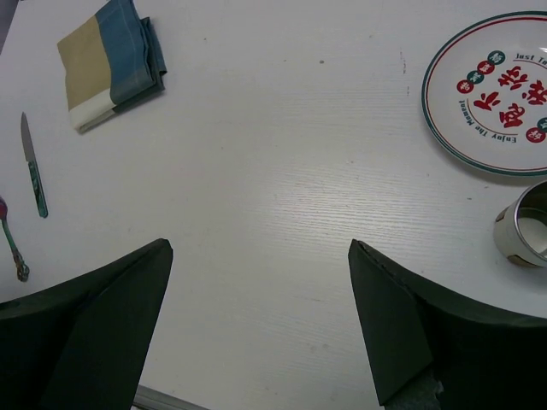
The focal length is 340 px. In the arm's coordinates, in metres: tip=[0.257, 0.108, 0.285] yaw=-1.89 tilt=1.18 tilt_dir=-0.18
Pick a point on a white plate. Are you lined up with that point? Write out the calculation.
White plate: at (496, 90)
Where the gripper would land if lowered vertically: (339, 282)
Error right in the image ≈ 0.194 m
Error up in the image ≈ 0.219 m
Image right, in the arm's axes = (cos(yaw), sin(yaw)) = (cos(-1.89), sin(-1.89)) = (-0.314, -0.949)
Image up, in the arm's axes = (-sin(yaw), cos(yaw)) = (0.949, -0.314)
Move = error right × image right + error up × image up = 0.194 × (-0.314, -0.949) + 0.219 × (0.949, -0.314) = (0.147, -0.253) m
Target = tip + move = (0.257, 0.108) + (0.147, -0.253) = (0.404, -0.145) m
Length of the move = √(0.147² + (-0.253)²) = 0.293 m
Lined up (within 0.02 m)? 0.293 ≥ 0.02, so no
